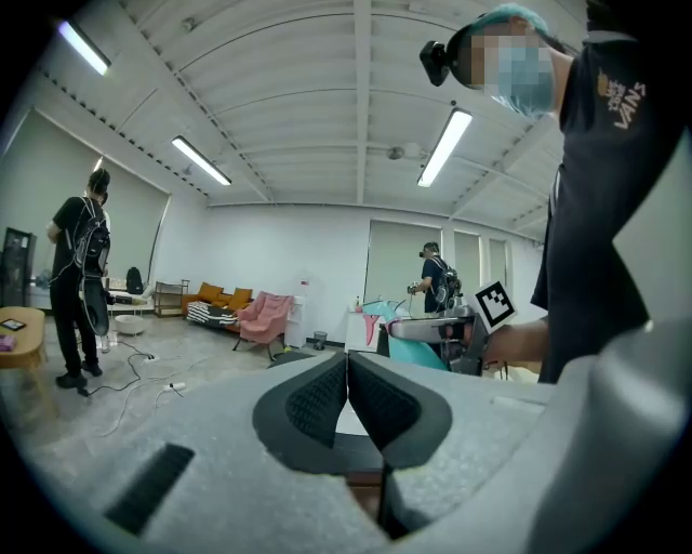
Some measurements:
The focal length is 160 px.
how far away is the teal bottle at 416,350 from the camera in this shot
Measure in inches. 8.2 in.
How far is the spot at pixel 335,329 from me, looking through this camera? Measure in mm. 2995 mm.
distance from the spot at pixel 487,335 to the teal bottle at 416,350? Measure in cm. 10.2 cm.
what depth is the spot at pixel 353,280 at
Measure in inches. 123.3 in.
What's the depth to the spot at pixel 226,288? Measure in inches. 127.2 in.
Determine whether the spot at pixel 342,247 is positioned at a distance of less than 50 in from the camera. No.
